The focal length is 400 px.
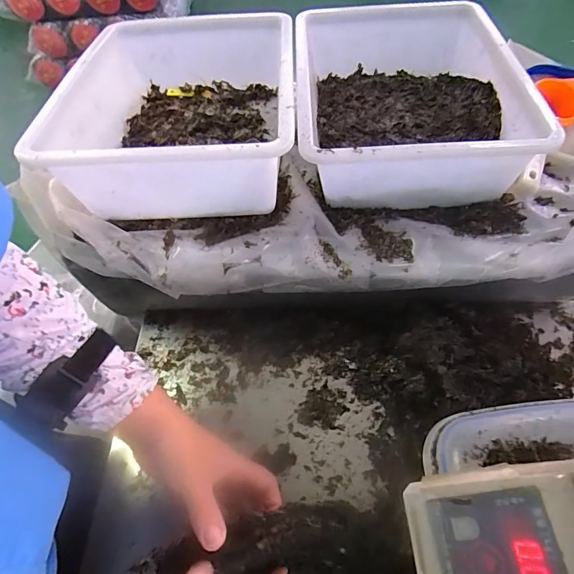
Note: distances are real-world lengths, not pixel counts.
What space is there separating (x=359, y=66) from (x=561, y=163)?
0.355 metres

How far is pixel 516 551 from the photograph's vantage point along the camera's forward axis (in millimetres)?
261

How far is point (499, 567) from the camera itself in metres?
0.265

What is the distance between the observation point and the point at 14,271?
31.5 cm

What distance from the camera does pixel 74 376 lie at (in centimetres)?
32.8

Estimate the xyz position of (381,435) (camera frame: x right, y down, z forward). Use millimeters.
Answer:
(124, 193, 527)

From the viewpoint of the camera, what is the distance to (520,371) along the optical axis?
535 millimetres

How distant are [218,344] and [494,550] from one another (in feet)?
1.412

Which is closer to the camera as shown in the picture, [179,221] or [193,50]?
[179,221]

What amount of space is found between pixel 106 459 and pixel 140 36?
2.061ft

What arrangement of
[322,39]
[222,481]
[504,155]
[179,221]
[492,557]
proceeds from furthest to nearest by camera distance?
[322,39], [179,221], [504,155], [222,481], [492,557]

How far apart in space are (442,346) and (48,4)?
2.418 meters

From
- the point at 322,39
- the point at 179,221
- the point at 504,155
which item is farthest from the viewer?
the point at 322,39

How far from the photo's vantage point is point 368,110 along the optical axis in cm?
56.4

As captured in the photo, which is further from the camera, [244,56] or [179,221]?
[244,56]

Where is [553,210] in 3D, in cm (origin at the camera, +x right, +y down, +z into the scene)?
(33.6, -9.6, 48.4)

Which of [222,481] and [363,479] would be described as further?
[363,479]

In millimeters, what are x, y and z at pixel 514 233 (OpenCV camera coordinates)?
(277, -66, 472)

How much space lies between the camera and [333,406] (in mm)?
552

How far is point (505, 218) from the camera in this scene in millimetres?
481

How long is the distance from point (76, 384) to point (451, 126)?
0.521 meters

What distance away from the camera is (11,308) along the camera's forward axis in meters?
0.308

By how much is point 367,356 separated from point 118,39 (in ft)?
2.034
